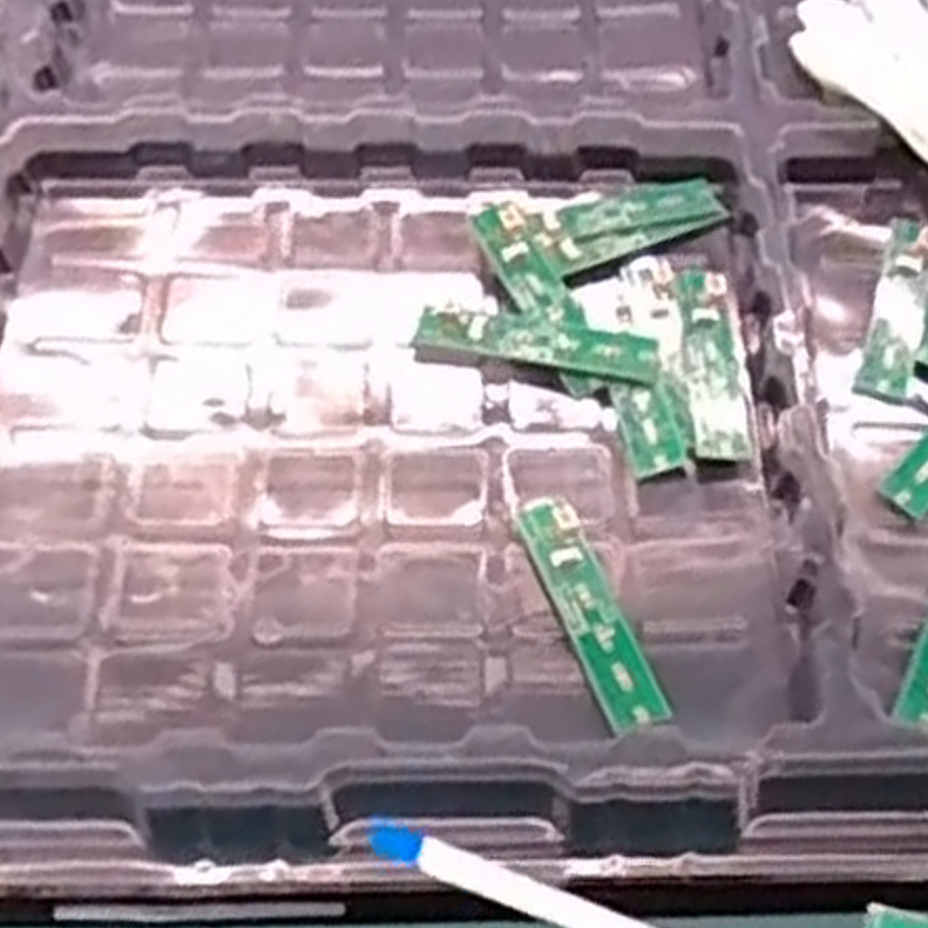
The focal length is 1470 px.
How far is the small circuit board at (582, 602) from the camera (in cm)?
43.9
